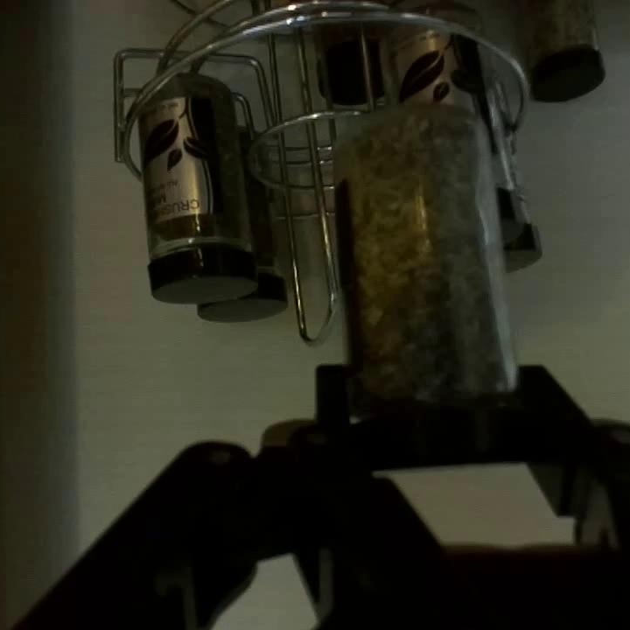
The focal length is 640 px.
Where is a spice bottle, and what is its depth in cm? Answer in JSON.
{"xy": [203, 263], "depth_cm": 25.3}
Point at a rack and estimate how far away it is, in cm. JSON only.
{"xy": [273, 27], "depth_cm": 21.0}
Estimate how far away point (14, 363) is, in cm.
33.6
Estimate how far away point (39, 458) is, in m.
0.33
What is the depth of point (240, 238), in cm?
26.4
